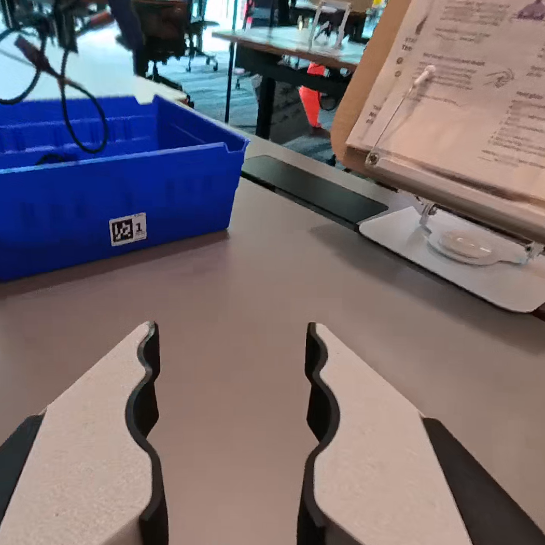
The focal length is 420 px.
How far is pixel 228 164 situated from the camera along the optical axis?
482 mm

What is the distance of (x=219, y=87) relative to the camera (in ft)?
16.182

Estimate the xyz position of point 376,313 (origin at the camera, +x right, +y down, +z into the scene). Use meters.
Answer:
(0.101, 0.045, 0.427)

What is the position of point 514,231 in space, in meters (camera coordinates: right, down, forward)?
(0.216, -0.030, 0.419)

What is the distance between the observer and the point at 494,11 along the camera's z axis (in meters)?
0.456

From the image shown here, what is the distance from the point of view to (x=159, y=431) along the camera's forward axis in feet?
0.866

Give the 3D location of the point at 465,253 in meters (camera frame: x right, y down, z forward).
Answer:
(0.228, -0.014, 0.542)

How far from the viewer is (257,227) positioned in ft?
1.814

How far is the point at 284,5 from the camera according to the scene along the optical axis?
4.387 m

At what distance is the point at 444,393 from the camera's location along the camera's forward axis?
1.118 feet

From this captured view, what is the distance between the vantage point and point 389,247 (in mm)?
546

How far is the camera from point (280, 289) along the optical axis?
0.438 meters
